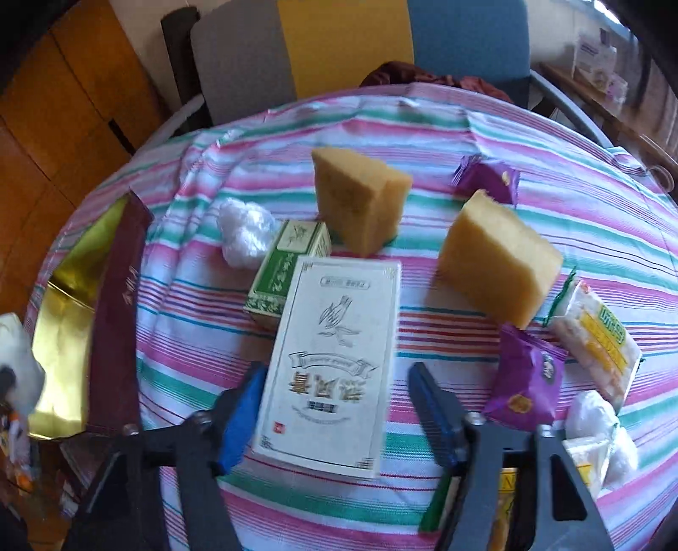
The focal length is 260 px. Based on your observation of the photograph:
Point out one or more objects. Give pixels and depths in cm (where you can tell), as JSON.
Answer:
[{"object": "yellow-white packet", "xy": [598, 339]}, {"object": "white printed box", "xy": [331, 365], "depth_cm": 10.4}, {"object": "green box", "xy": [288, 271]}, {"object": "striped tablecloth", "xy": [551, 204], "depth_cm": 17.7}, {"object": "white plastic wad", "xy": [246, 233], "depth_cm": 17.2}]

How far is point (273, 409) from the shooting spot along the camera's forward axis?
3.88 inches

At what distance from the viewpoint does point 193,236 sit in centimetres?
21.8

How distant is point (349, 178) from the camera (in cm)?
14.3

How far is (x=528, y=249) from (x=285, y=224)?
15.2 centimetres

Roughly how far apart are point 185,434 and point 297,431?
0.147 ft

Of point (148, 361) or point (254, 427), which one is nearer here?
point (254, 427)

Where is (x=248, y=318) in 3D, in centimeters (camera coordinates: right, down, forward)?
(-6.2, 1.5, 17.5)

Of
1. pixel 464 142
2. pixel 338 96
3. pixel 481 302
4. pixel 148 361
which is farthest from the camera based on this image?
pixel 338 96

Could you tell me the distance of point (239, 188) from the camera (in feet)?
0.784

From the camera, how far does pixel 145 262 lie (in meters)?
0.221

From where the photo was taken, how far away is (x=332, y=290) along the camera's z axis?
11.9 cm

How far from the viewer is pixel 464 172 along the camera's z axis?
0.181 meters

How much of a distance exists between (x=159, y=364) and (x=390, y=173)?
8.46 inches

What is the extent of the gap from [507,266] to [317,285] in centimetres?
10.0

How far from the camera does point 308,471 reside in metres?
0.125

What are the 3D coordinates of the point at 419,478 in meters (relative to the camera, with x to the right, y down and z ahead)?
(0.046, 0.102, 0.114)

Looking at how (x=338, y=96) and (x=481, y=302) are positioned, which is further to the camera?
(x=338, y=96)
